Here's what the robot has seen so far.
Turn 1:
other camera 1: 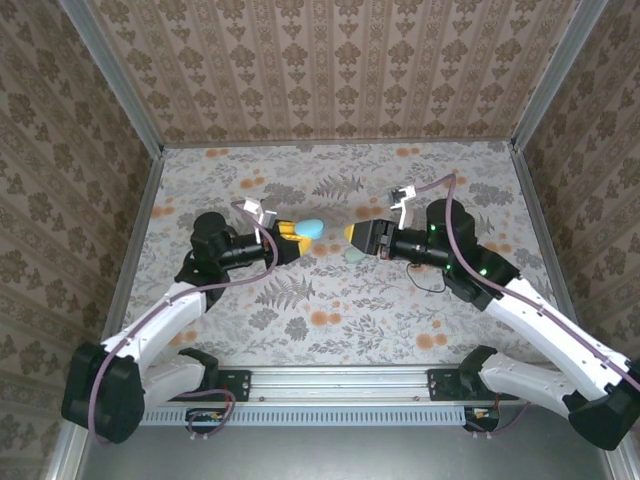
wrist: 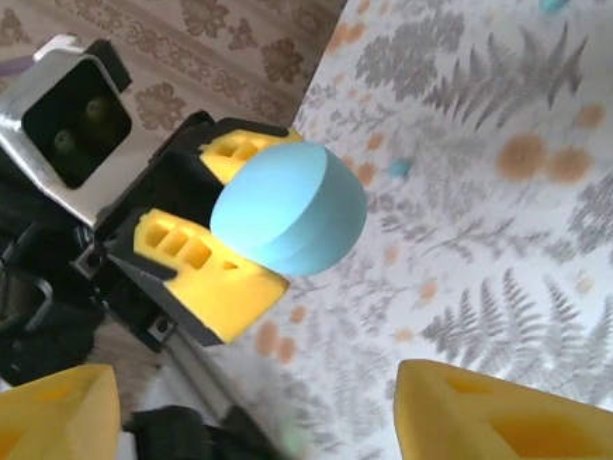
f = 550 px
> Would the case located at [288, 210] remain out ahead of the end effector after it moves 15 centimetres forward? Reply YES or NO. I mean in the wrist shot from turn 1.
NO
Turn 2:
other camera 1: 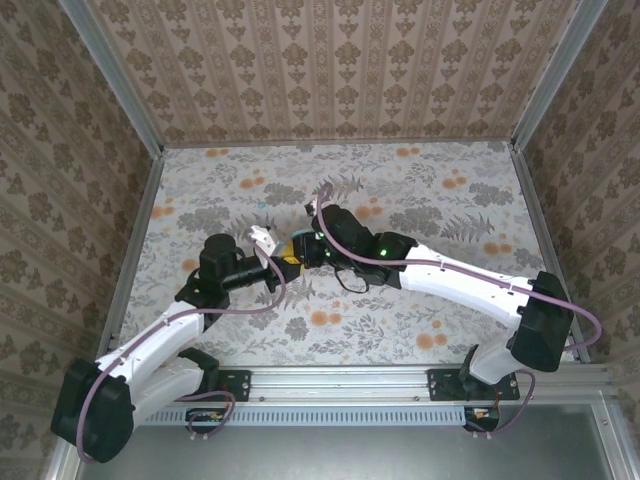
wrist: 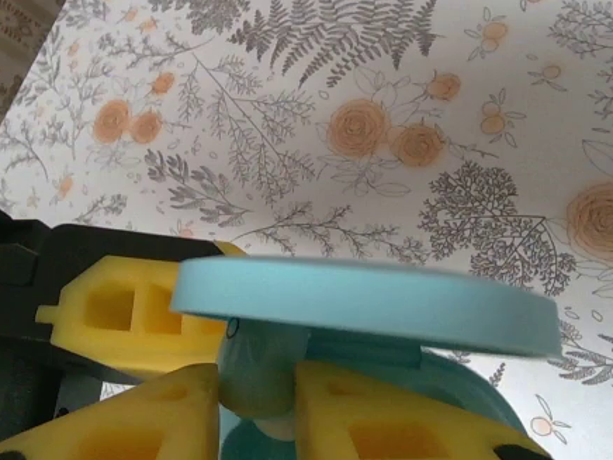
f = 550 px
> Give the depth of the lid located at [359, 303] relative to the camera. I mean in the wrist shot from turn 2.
6.7 centimetres
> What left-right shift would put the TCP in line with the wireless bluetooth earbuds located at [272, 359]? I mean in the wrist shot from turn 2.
0.2 centimetres right
